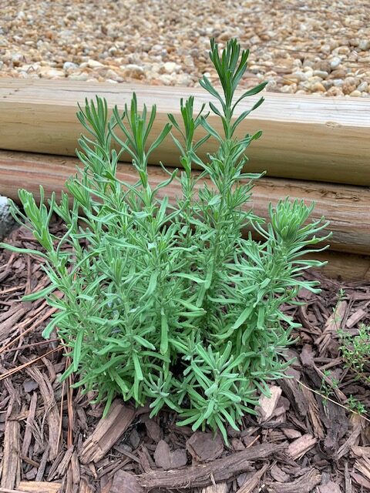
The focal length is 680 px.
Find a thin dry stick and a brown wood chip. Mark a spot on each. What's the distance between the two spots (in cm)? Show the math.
Thin dry stick: at (69, 407), depth ~ 50.2 cm
Brown wood chip: at (209, 469), depth ~ 46.2 cm
Difference across the image ~ 10.6 cm
Depth difference = 50.2 - 46.2 = 4.0 cm
Straight-line distance = sqrt(difference across the image**2 + depth difference**2) = sqrt(10.6**2 + 4.0**2) = 11.3 cm
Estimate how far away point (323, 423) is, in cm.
50.1
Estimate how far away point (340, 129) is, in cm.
57.4
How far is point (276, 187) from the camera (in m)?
0.617
